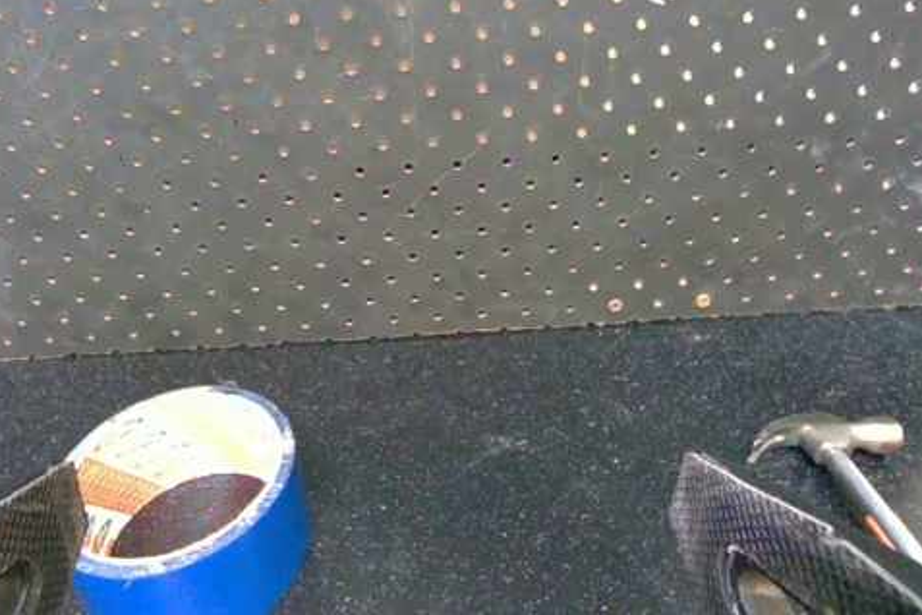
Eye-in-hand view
[request] Which way could the tape roll at pixel <196, 565> slide in the image and risk hitting the hammer at pixel <818, 432>, right or left?
A) right B) left
[reply] A) right
[request] If the robot exchanged the positions of the tape roll at pixel <196, 565> and the hammer at pixel <818, 432>, would the tape roll at pixel <196, 565> appear on the right or left of the hammer at pixel <818, 432>?
A) right B) left
[reply] A) right
